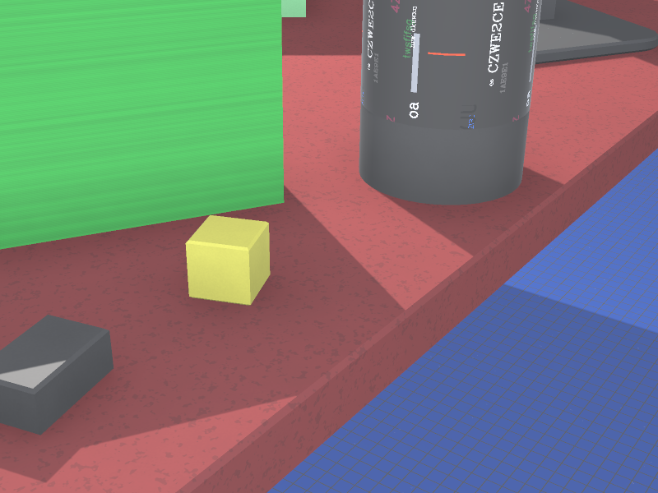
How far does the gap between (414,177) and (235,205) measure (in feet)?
0.296

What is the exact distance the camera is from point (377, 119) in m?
0.474

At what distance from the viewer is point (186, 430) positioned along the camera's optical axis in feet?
1.023

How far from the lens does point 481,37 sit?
437 millimetres

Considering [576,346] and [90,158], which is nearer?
[90,158]

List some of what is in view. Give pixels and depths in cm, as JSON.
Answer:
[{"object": "block", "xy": [50, 371], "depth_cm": 30.9}]

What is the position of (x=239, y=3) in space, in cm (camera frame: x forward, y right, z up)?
(42.2, -4.0, 10.9)

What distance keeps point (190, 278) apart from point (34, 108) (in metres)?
0.103

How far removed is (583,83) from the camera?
0.660 m

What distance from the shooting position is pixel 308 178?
503mm

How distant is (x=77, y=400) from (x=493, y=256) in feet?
0.672

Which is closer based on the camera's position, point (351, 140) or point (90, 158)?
point (90, 158)

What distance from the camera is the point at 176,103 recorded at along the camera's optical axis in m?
0.431

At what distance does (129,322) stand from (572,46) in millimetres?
464

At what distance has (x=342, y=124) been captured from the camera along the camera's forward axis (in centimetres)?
58.0

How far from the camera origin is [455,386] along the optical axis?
1.417 metres

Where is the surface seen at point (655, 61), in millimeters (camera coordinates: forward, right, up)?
(712, 246, 140)

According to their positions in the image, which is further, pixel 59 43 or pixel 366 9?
pixel 366 9
